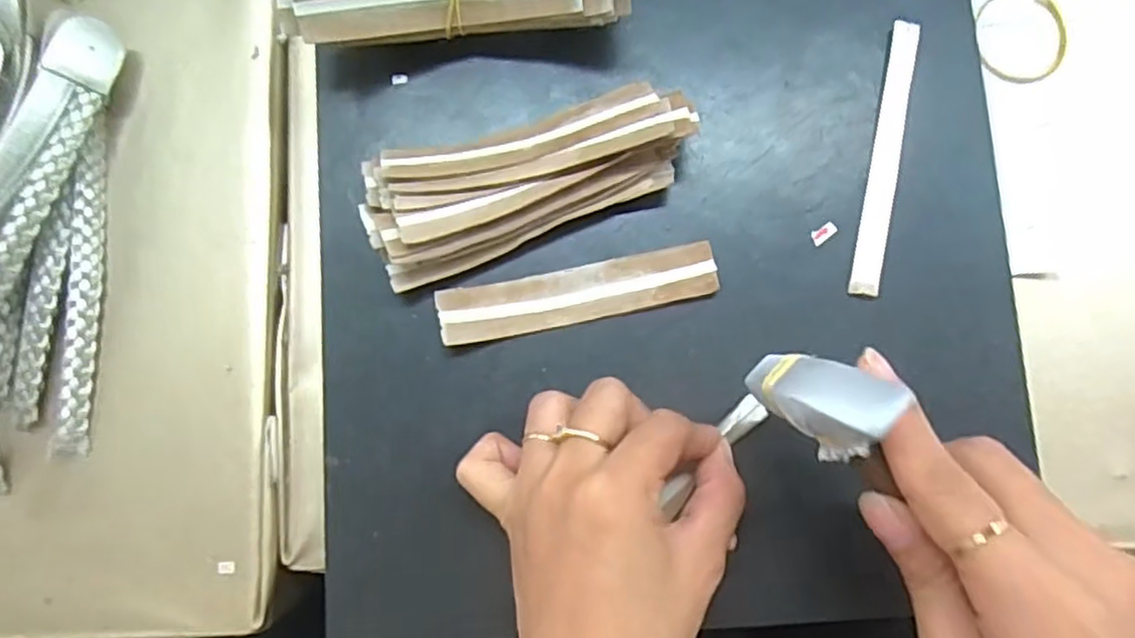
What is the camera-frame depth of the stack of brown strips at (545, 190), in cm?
29.8
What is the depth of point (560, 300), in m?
0.30
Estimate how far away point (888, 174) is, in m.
0.30
